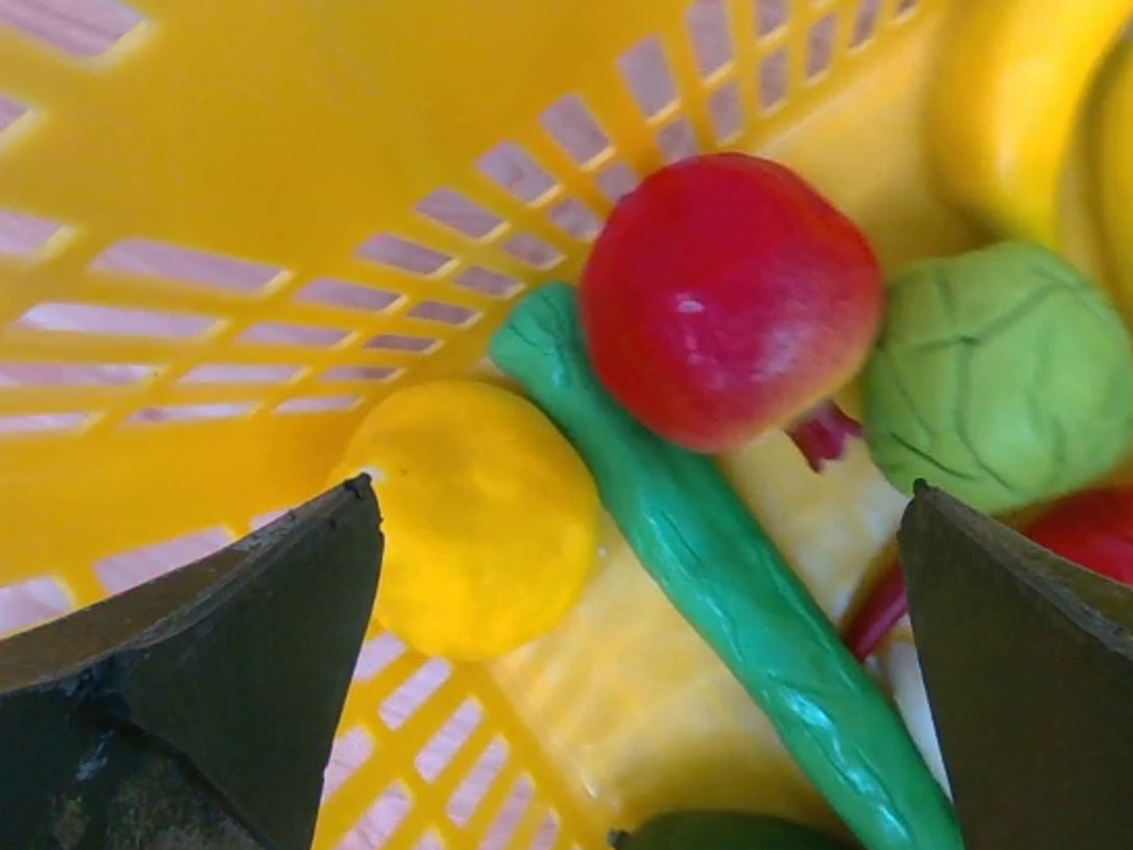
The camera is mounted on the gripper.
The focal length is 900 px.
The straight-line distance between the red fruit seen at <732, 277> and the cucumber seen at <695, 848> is 16 cm.
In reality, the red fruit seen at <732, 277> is 7 cm wide.
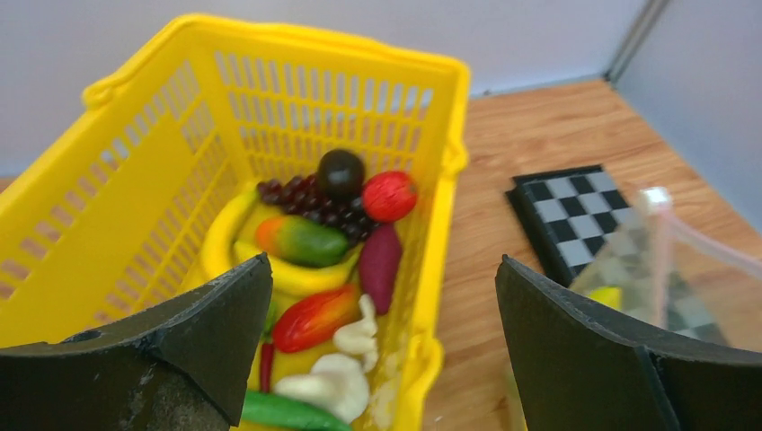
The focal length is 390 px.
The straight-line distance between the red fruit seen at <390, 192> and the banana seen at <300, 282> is 15 cm.
